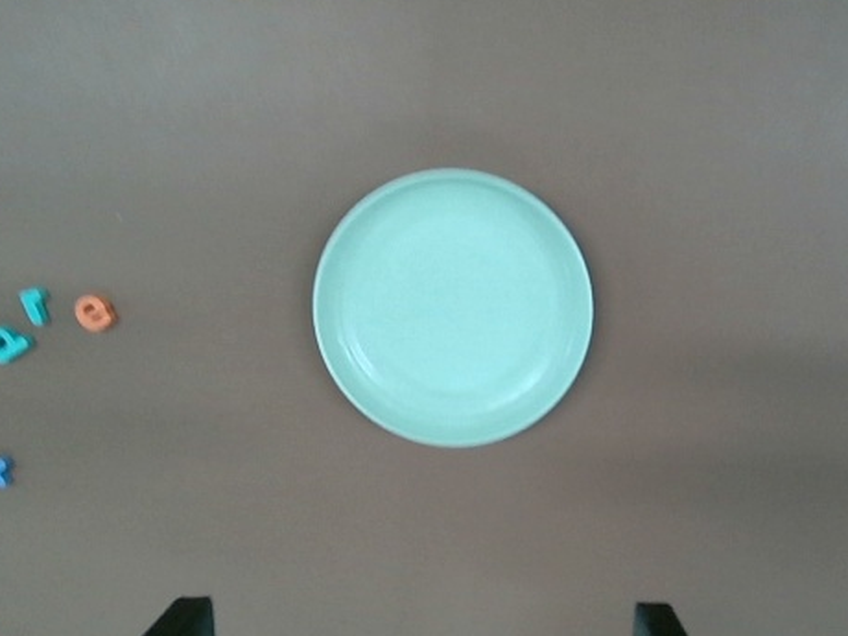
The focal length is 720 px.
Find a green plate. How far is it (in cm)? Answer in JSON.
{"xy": [450, 282], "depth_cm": 52.0}
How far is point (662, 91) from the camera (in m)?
0.486
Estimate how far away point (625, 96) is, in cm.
48.8
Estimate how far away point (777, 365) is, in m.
0.532
